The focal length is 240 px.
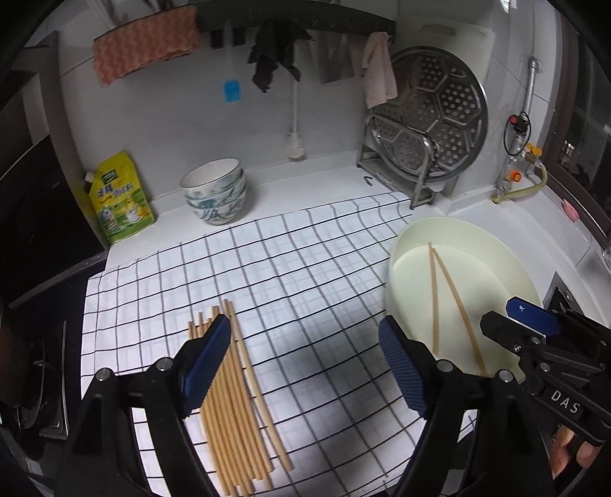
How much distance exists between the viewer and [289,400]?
0.23 m

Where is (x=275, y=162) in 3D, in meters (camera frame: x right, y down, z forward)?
(-0.068, -0.219, 0.515)

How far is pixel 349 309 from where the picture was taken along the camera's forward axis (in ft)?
1.03

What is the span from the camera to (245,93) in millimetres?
369

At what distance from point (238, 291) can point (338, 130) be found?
45.1 centimetres

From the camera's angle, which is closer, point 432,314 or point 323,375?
point 323,375

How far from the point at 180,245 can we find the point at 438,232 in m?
0.45

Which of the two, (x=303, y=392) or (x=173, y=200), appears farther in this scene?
(x=173, y=200)

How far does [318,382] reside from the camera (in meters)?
0.25

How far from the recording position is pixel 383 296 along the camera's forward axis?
33.2cm

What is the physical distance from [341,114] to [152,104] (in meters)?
0.42

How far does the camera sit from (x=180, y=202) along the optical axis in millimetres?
461

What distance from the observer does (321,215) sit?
0.42 m

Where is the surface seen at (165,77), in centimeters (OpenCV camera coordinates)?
(-25.4, -32.7, 27.4)

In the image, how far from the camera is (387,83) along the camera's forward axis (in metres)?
0.37

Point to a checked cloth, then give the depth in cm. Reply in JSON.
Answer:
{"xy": [305, 275], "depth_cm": 35.3}

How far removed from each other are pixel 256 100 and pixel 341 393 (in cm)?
51.9

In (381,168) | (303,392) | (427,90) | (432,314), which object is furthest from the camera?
(381,168)
